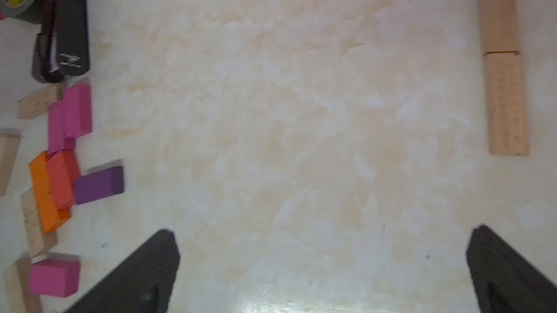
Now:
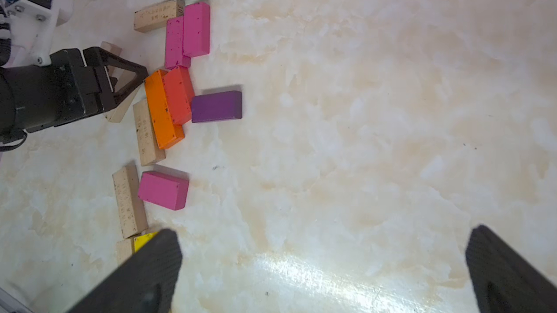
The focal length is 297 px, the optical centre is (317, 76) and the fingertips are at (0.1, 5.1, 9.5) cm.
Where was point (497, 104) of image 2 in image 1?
[327, 146]
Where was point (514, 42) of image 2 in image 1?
[334, 89]
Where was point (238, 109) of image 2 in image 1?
[119, 184]
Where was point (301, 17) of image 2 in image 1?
[169, 87]
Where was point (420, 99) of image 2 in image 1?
[269, 150]
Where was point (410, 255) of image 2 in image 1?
[272, 297]
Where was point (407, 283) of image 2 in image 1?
out of view
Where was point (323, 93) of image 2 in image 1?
[192, 157]
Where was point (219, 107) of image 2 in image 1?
[99, 186]
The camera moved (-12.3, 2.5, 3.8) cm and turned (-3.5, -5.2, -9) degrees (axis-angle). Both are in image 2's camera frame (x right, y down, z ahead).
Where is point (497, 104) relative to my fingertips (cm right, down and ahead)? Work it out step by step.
In image 1: (327, 146)
Lens distortion: small
Without the rotation = (327, 146) rotated by (3.5, 5.2, 9) degrees = (344, 130)
Parallax in x = 344 - 497 = -153 px
Pixels from centre = 344 - 317 = 27 px
Depth = (focal length · move right - pixels from centre · move ahead) / parallax = (297 · (-12.3) - 27 · 3.8) / (-153) = (-3653.1 - 102.6) / (-153) = -3755.7 / (-153) = 24.5 cm
Right of the camera = (x - centre x) · depth / focal length = (497 - 317) · 24.5 / 297 = 14.8 cm
Down from the camera = (y - centre y) · depth / focal length = (104 - 76) · 24.5 / 297 = 2.3 cm
From the fingertips = (right, down, depth) - fingertips = (14.8, 2.3, 24.5) - (0.1, 5.1, 9.5) = (14.7, -2.8, 15.0) cm
Between the fingers? no
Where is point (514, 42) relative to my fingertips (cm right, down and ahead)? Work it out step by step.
In image 1: (334, 89)
Lens distortion: small
Without the rotation = (334, 89) rotated by (3.5, 5.2, 9) degrees = (360, 76)
Parallax in x = 360 - 514 = -154 px
Pixels from centre = 360 - 317 = 43 px
Depth = (focal length · move right - pixels from centre · move ahead) / parallax = (297 · (-12.3) - 43 · 3.8) / (-154) = (-3653.1 - 163.4) / (-154) = -3816.5 / (-154) = 24.8 cm
Right of the camera = (x - centre x) · depth / focal length = (514 - 317) · 24.8 / 297 = 16.4 cm
Down from the camera = (y - centre y) · depth / focal length = (42 - 76) · 24.8 / 297 = -2.8 cm
From the fingertips = (right, down, depth) - fingertips = (16.4, -2.8, 24.8) - (0.1, 5.1, 9.5) = (16.3, -7.9, 15.3) cm
Between the fingers? no
